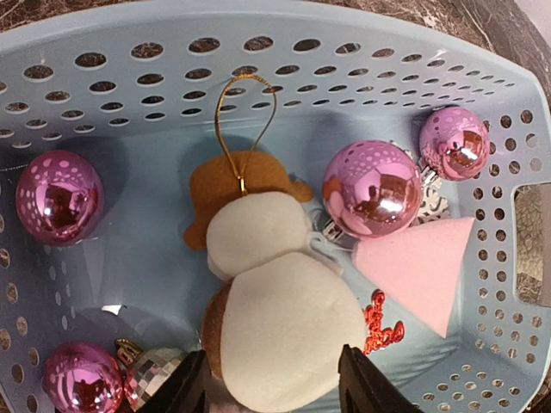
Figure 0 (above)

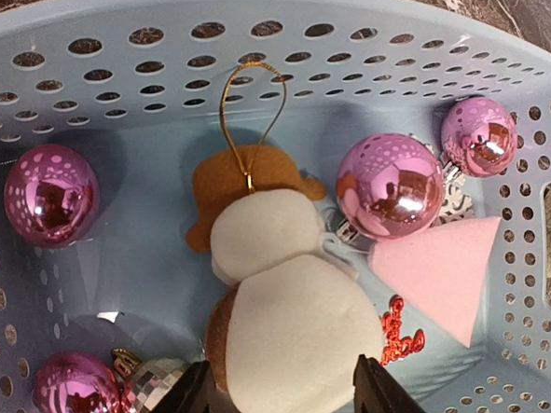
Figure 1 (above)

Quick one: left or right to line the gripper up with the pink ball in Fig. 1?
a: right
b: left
a
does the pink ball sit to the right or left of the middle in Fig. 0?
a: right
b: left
a
